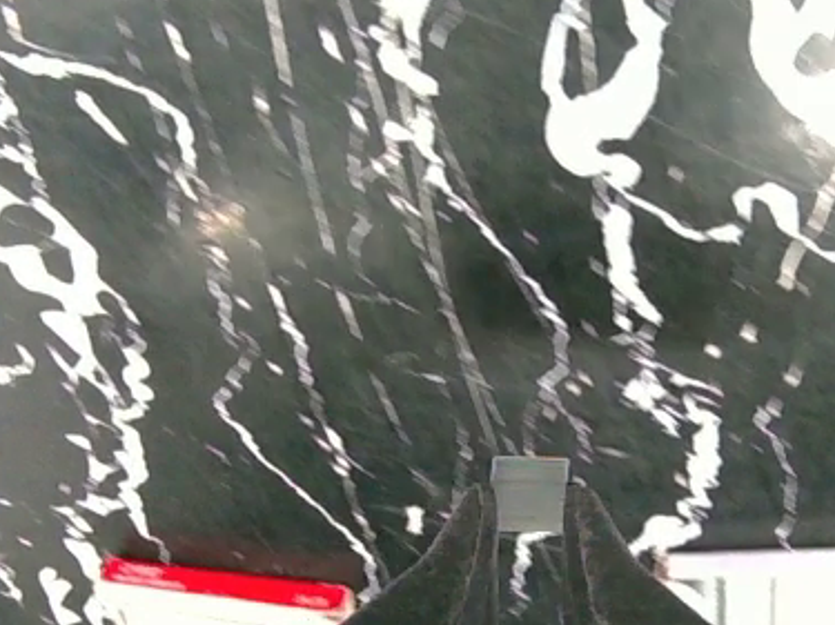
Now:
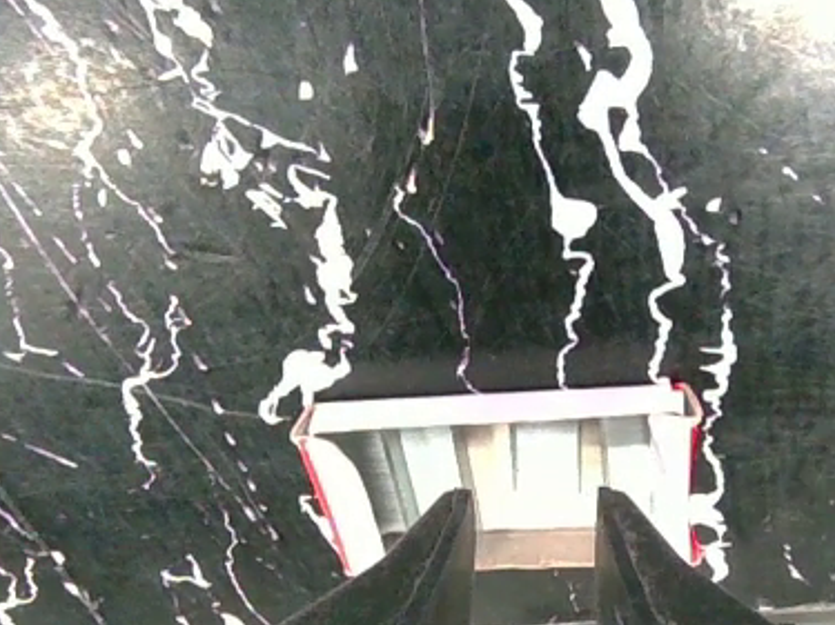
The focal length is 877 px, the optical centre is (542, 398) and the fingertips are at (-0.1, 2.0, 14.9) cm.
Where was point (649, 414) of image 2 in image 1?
out of view
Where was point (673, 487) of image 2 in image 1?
out of view
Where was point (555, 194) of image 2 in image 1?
out of view
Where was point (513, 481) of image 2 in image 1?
[809, 616]
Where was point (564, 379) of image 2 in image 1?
out of view
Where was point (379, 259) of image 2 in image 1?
[738, 456]
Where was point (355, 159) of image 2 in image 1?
[738, 392]
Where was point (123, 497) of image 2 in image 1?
[494, 620]
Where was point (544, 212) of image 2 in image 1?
out of view
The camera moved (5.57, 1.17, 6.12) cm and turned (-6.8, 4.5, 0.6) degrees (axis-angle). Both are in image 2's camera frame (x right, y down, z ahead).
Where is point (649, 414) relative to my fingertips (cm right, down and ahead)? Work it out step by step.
In image 1: out of view, so can't triangulate
Depth by eye ≈ 15.5 cm
Right of the camera = (x - centre x) * depth / focal length = (649 - 542) * 15.5 / 877 = 1.9 cm
Down from the camera = (y - centre y) * depth / focal length = (414 - 398) * 15.5 / 877 = 0.3 cm
Offset = (right, down, depth) - fingertips = (1.9, 0.3, 15.5) - (-0.1, 2.0, 14.9) = (2.0, -1.7, 0.6) cm
Is that point where the fingertips would close? no
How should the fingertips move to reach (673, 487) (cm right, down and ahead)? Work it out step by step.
In image 1: out of view, so can't triangulate
Depth by eye ≈ 16.4 cm
Right of the camera = (x - centre x) * depth / focal length = (673 - 542) * 16.4 / 877 = 2.4 cm
Down from the camera = (y - centre y) * depth / focal length = (487 - 398) * 16.4 / 877 = 1.7 cm
Offset = (right, down, depth) - fingertips = (2.4, 1.7, 16.4) - (-0.1, 2.0, 14.9) = (2.5, -0.3, 1.5) cm
Is that point where the fingertips would close? maybe
